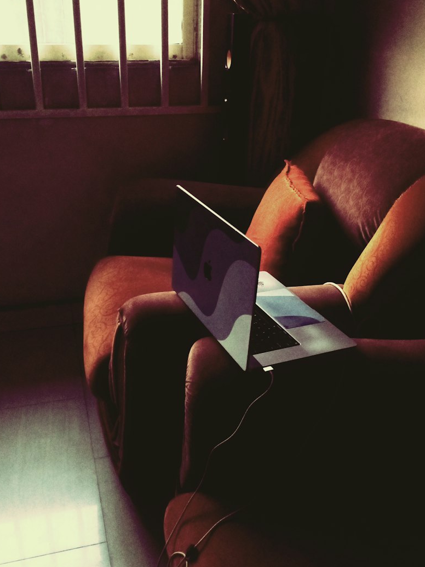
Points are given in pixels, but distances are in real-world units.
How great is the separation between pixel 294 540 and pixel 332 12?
6.54 ft

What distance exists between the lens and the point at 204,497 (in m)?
0.96

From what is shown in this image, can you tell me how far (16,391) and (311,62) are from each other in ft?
5.23

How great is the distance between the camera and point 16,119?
6.43 feet

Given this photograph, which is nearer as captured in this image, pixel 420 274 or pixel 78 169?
pixel 420 274

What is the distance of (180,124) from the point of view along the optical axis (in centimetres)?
214

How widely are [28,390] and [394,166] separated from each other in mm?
1400

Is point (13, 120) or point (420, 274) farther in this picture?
point (13, 120)

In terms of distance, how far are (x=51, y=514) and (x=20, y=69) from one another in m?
1.56

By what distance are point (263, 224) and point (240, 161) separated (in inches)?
24.7

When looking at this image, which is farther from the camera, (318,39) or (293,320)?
(318,39)

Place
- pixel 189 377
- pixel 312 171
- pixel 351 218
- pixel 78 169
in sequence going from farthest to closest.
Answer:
pixel 78 169 > pixel 312 171 > pixel 351 218 > pixel 189 377

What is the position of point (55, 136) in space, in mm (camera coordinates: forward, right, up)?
(2025, -624, 586)

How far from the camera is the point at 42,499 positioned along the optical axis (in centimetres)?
142

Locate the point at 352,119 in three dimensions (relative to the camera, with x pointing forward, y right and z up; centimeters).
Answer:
(196, 54, 63)

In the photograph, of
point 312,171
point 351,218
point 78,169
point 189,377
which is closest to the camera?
point 189,377

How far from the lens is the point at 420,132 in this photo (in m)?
1.42

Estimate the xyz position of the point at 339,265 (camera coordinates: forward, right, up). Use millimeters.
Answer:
(1469, 360, 52)

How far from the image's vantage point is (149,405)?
1.17m

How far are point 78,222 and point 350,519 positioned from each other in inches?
65.7

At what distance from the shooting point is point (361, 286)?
3.81 ft

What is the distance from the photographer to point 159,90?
6.88ft

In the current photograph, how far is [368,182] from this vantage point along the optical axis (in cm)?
136
